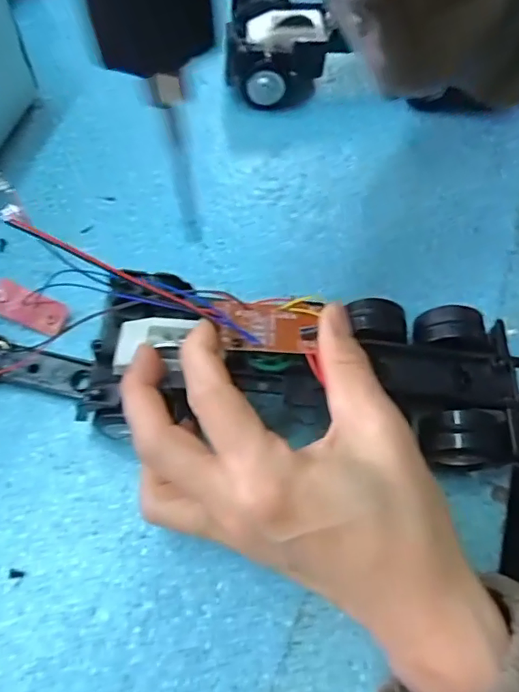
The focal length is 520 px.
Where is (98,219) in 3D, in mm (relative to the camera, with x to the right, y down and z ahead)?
(-94, -73, 305)

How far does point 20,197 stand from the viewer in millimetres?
308

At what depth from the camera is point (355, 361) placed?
0.202 meters

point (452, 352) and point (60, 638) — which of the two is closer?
point (60, 638)

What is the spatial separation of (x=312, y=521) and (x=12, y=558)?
0.440 ft

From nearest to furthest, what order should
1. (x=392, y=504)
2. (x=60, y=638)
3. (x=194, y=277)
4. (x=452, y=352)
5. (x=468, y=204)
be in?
(x=392, y=504)
(x=60, y=638)
(x=452, y=352)
(x=194, y=277)
(x=468, y=204)

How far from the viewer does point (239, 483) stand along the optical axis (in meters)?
0.172

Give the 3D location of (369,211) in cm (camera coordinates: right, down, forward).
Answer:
(6.5, -8.0, 31.8)

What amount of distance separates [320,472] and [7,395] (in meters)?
0.162

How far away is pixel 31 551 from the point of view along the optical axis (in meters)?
0.218

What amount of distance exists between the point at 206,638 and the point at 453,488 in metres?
0.127

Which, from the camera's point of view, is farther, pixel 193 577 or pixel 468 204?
pixel 468 204

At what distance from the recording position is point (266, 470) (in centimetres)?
17.3

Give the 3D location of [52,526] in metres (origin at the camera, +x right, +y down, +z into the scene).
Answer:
(-0.090, 0.079, 0.223)

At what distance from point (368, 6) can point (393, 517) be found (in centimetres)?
18.0

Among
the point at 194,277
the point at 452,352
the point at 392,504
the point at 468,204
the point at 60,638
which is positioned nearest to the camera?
the point at 392,504

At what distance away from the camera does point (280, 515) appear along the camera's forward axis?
0.169m

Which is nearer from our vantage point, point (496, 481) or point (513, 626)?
point (513, 626)

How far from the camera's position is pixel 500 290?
0.968 feet

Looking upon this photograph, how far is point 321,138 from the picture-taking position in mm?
344

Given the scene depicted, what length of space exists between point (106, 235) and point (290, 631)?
224 millimetres

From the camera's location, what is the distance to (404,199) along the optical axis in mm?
323

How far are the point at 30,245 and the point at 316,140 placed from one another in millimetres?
188
